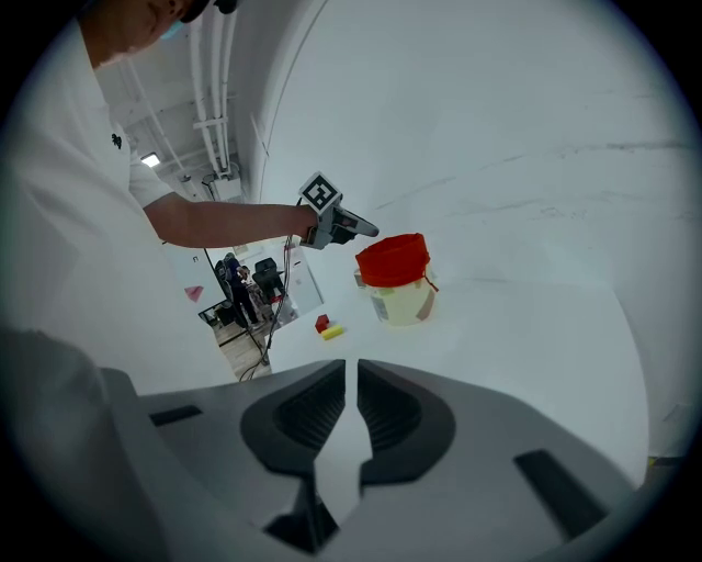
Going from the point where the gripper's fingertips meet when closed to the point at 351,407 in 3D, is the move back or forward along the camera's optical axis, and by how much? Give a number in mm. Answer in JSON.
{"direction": "forward", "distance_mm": 123}

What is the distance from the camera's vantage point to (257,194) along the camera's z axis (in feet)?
8.364

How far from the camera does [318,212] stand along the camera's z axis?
323mm

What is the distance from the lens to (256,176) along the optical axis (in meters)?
2.101

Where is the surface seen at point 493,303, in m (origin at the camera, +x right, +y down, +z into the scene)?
(0.335, 0.054, 0.318)

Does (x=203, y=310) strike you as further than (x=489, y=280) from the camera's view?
Yes

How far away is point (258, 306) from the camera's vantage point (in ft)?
9.699

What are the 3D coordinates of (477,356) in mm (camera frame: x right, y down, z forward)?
(214, 128, 225)

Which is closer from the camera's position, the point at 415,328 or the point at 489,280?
the point at 415,328

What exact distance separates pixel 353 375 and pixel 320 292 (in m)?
1.533

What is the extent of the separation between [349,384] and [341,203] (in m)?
0.817

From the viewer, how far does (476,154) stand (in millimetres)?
297

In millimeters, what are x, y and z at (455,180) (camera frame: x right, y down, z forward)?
(292, -279, 375)

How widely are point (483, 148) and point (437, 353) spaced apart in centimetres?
49.1

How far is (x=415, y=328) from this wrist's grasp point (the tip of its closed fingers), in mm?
304

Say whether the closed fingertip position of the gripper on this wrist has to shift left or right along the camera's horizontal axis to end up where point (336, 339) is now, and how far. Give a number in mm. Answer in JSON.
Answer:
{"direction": "left", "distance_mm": 33}

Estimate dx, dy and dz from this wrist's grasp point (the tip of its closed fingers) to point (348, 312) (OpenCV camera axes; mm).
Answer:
(-2, 56, 457)

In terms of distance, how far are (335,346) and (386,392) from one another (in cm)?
35.3

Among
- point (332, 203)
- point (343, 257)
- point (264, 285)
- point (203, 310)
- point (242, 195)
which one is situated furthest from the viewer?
point (242, 195)

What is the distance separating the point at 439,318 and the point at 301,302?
158.4 cm

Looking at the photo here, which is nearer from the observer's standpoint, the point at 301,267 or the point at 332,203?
the point at 332,203

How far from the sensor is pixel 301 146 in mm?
875

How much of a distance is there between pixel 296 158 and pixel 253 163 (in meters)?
1.671

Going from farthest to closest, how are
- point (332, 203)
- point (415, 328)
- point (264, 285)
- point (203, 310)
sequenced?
point (264, 285) > point (203, 310) > point (415, 328) > point (332, 203)

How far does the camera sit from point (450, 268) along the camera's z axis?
20.30 inches

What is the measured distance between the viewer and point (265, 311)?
117.64 inches

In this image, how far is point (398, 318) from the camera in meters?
0.383
